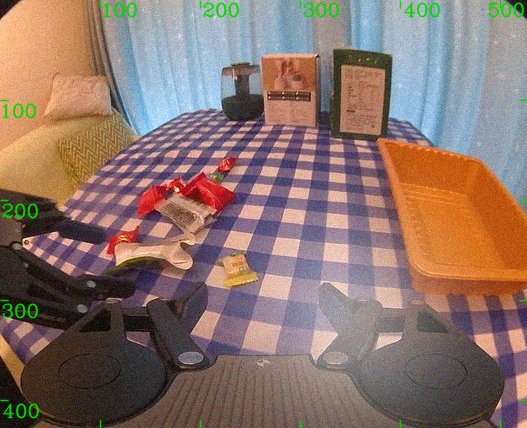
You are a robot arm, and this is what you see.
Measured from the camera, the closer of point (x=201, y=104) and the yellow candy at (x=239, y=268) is the yellow candy at (x=239, y=268).
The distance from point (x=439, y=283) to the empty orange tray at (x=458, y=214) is 0.187 meters.
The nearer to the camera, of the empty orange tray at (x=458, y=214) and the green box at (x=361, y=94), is the empty orange tray.
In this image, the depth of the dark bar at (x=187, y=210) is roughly 0.300 meters.
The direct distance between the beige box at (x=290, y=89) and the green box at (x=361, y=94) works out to 0.178 meters.
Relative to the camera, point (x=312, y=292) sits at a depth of 0.222 meters.
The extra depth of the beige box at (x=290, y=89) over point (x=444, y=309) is 0.340 meters.
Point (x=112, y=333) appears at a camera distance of 0.060 meters.
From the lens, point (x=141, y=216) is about 0.326 meters away.
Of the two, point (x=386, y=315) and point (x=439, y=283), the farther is point (x=439, y=283).
